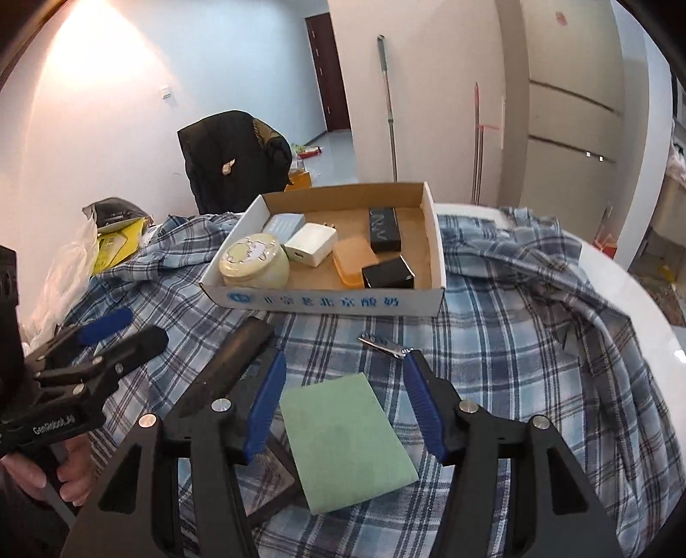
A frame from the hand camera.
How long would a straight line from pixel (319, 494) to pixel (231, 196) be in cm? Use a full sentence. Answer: The distance of pixel (319, 494) from pixel (231, 196) is about 153.6 cm.
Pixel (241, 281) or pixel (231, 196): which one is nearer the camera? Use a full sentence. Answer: Comparing how far pixel (241, 281) and pixel (231, 196) are from the camera, the nearer is pixel (241, 281).
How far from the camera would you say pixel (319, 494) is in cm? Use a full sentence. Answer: In this image, the depth of pixel (319, 494) is roughly 11.7 cm.
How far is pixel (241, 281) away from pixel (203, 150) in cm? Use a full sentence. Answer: Between pixel (241, 281) and pixel (203, 150), the distance is 137.2 cm.
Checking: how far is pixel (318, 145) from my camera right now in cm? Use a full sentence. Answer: The distance from the camera to pixel (318, 145) is 330.8 cm.
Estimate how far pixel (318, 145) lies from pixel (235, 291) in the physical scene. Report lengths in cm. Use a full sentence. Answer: The segment joining pixel (235, 291) and pixel (318, 145) has a length of 365.3 cm.
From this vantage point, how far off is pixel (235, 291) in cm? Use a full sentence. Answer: The distance between the lens and pixel (235, 291) is 24.3 cm.
